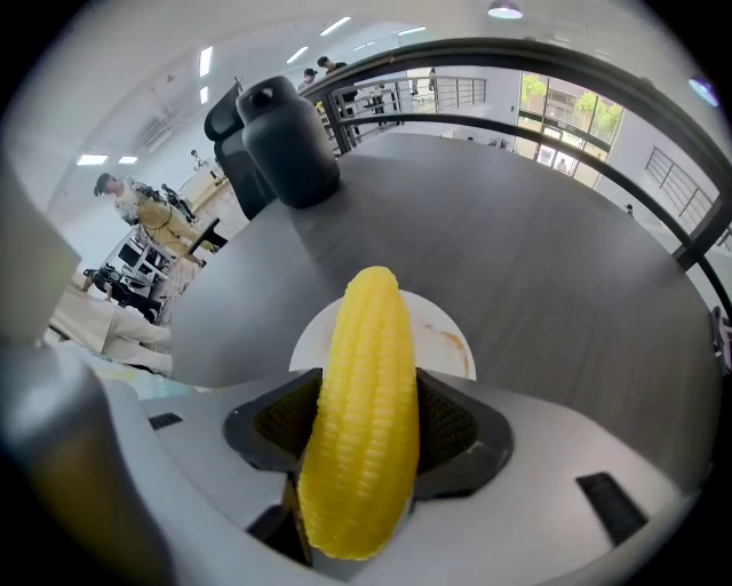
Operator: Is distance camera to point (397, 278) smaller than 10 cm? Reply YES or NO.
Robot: NO.
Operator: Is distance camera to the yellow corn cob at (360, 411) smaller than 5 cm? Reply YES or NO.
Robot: NO.
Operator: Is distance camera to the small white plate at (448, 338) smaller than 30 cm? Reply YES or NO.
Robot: YES.
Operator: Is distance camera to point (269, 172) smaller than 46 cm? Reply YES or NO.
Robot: YES.
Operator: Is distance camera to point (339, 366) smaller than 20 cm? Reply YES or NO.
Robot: YES.
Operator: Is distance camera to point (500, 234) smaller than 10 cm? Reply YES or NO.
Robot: NO.
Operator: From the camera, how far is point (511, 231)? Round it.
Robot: It's about 17 cm away.
